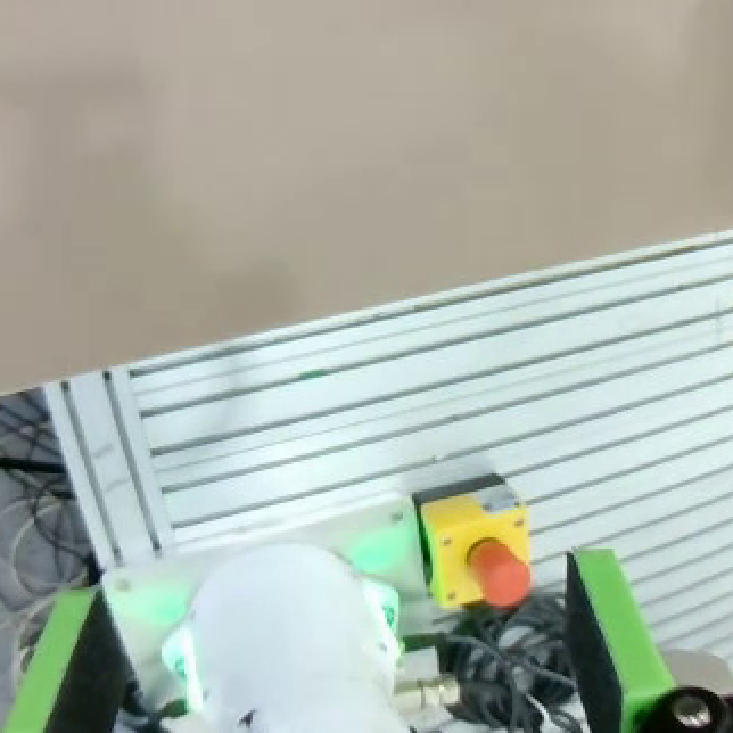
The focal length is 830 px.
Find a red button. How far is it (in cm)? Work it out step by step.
Position in the image: (504, 579)
Edge pixels: (472, 549), (522, 599)
Span in pixels = sqrt((522 - 472)^2 + (599 - 549)^2) = 71 px
Real span ≈ 5.1 cm
Distance from the camera = focal length * real span / span in pixels = 830 * 5.1 / 71 = 59.6 cm
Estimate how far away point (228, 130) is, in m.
0.39
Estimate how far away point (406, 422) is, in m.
0.61
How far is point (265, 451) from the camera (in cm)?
59.6
